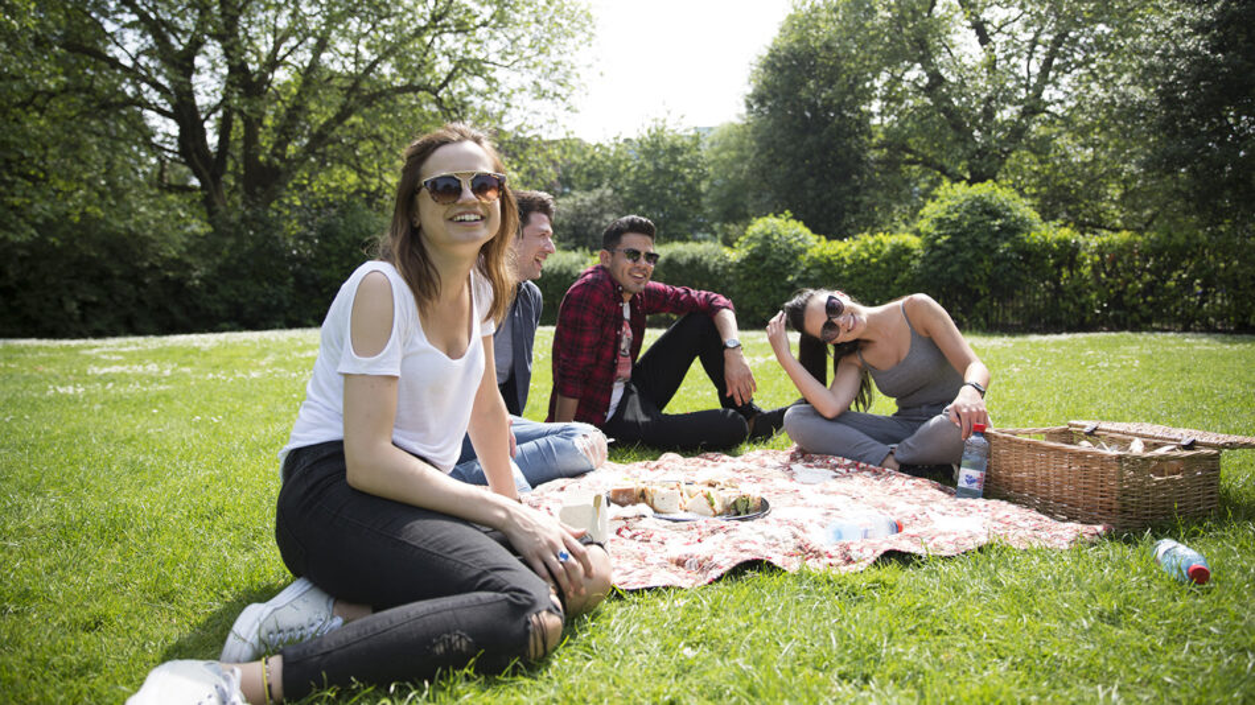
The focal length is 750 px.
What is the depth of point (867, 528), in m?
3.418
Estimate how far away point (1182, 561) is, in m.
2.736
